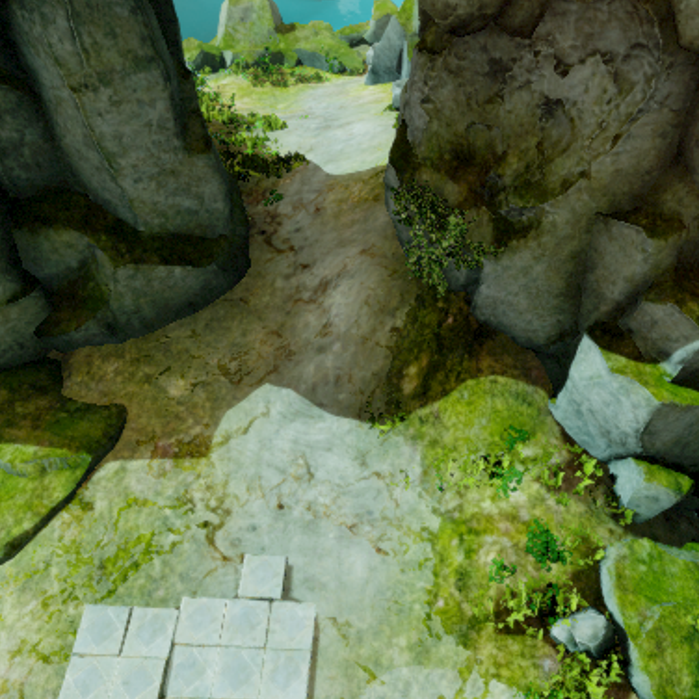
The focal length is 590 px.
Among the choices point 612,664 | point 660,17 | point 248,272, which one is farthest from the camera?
point 248,272

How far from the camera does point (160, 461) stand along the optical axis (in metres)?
12.5

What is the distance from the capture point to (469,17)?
9.11m

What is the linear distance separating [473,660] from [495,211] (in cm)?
796

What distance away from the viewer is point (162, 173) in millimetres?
13092

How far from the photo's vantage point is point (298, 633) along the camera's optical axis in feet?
34.4

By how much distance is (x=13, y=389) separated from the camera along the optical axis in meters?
13.2

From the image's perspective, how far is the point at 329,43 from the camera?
2849cm

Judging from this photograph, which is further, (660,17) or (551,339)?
(551,339)

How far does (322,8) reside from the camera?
170 feet

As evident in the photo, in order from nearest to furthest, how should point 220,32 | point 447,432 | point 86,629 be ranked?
point 86,629, point 447,432, point 220,32

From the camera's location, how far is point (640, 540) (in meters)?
10.3

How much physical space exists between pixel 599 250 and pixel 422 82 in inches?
168

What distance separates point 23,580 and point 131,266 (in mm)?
6502

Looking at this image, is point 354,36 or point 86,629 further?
point 354,36

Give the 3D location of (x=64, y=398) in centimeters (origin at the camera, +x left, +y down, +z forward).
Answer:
(610, 108, 1330)

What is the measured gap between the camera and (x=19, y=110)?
12.2m

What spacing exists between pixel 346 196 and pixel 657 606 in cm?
1142

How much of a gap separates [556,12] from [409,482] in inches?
342

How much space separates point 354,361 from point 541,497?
484cm

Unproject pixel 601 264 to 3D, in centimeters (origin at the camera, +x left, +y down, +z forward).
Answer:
(-442, -147, 1013)

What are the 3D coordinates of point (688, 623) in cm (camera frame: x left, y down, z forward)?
(-569, 459, 942)

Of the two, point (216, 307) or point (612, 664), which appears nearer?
point (612, 664)
